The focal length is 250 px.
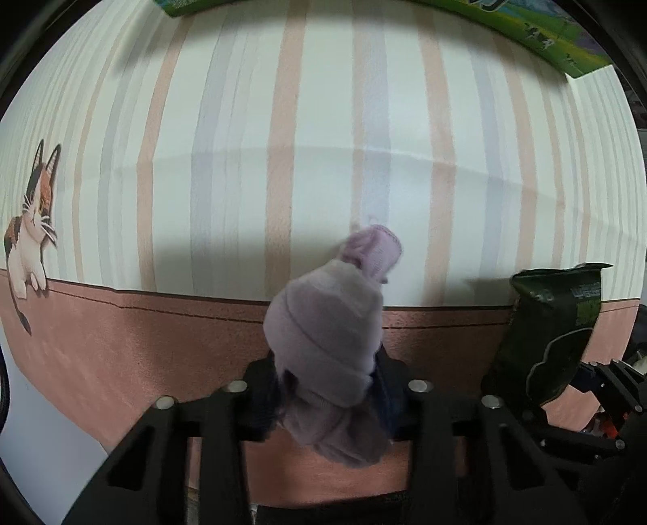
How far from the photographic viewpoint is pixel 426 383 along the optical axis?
77 mm

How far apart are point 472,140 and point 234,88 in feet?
0.422

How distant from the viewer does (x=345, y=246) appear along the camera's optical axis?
11.1 cm

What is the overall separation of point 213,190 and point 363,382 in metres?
0.110

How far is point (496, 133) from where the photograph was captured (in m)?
0.099

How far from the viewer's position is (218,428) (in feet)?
0.188

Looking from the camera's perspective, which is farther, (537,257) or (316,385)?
(537,257)

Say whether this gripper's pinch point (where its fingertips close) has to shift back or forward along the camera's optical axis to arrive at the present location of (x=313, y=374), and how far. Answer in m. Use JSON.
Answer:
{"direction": "back", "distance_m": 0.046}

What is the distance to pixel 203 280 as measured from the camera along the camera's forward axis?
12.1 centimetres

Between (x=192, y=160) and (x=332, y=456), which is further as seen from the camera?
(x=192, y=160)

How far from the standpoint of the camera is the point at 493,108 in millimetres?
95

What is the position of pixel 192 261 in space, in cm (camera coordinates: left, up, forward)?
(7.0, 0.7, 11.8)

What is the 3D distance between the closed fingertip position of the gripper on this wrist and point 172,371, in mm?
106

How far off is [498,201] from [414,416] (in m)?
0.116

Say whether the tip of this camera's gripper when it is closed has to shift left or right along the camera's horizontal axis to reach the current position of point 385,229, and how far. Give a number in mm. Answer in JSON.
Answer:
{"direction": "right", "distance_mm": 28}

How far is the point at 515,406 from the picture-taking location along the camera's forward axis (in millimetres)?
83

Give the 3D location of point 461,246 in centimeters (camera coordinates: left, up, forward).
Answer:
(-7.0, 1.4, 11.4)

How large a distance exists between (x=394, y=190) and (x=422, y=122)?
4.1 centimetres

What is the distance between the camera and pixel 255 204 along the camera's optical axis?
112mm

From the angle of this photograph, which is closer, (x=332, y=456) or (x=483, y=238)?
(x=332, y=456)

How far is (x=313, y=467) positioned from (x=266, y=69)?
10.46 inches

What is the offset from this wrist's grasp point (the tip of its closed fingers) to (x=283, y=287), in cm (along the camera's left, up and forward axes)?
(2.0, 2.8, -1.0)

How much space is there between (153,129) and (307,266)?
0.408 ft

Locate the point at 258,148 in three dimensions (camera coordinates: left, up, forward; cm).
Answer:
(3.2, 6.0, 10.6)

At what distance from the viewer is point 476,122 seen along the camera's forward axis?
3.87 inches
